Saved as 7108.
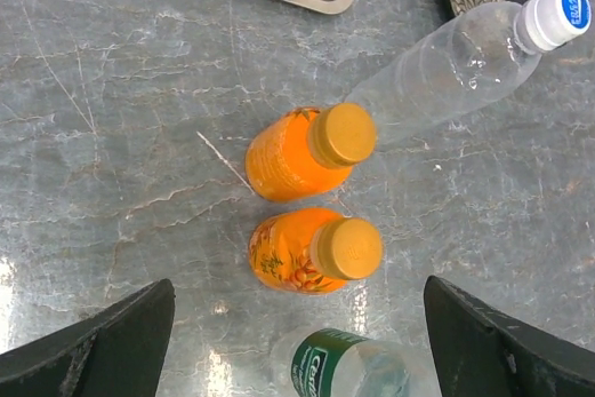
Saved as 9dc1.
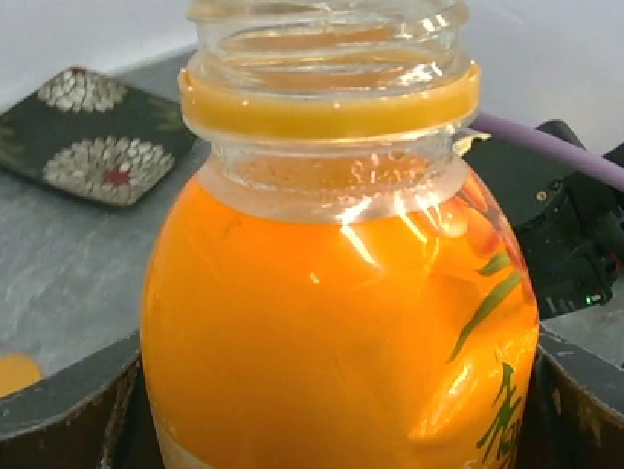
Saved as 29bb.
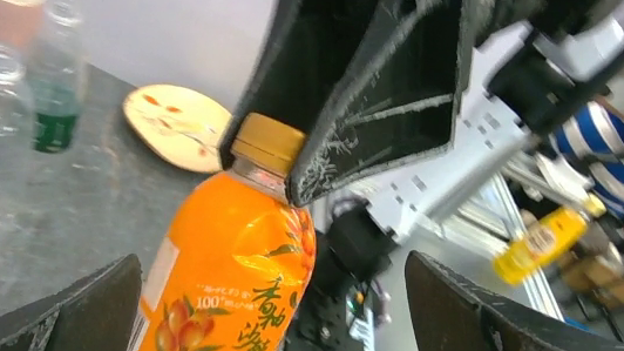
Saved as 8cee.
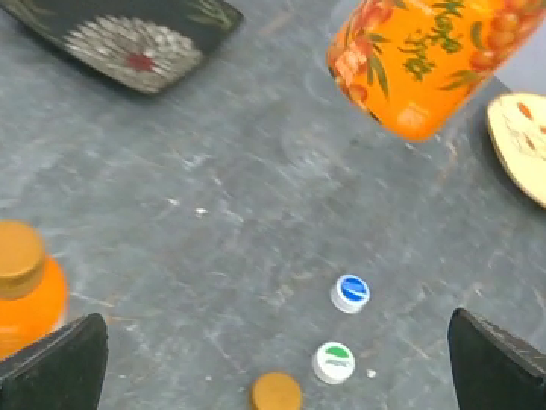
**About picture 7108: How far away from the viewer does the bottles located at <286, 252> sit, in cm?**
Its depth is about 31.2 centimeters.

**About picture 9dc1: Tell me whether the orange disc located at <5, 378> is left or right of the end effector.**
Should be left.

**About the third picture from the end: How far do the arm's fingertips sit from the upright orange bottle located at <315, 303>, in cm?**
Around 7.5 centimeters to the upright orange bottle located at <315, 303>.

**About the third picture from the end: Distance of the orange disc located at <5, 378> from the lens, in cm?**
Looks like 35.2 centimeters.

